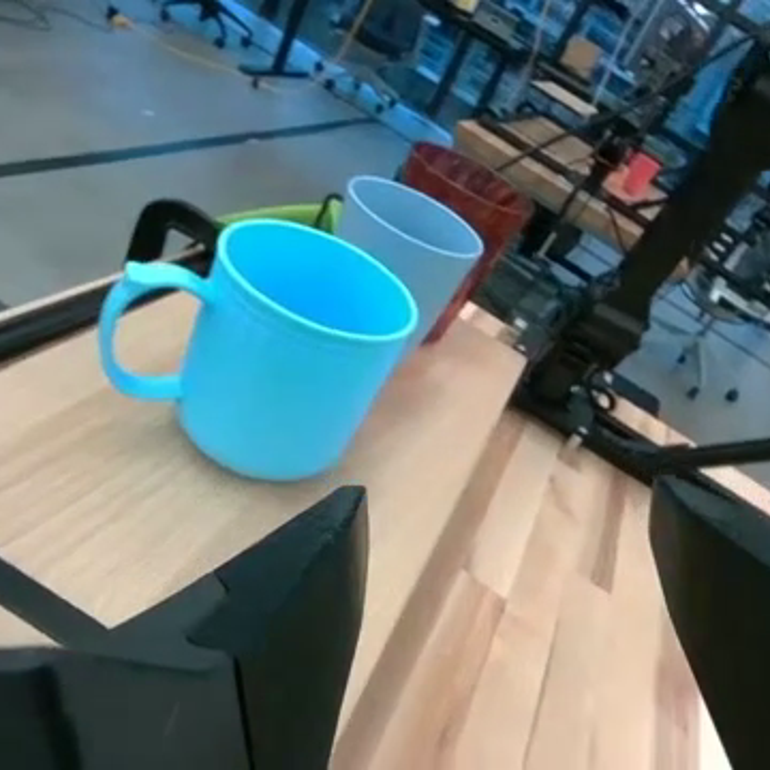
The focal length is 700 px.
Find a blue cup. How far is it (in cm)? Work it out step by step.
Pixel: (304, 324)
Opposite edges: (134, 263), (368, 404)
Span in the image = √((368 − 134)² + (404 − 263)²) = 273 px
Physical span ≈ 10.6 cm
Depth = focal length × physical span ÷ span in the image = 700 × 10.6 ÷ 273 = 27.2 cm
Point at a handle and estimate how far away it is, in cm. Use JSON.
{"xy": [148, 276], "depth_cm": 25.3}
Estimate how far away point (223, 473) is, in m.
0.303
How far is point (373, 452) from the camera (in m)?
0.366
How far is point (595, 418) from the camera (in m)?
0.841
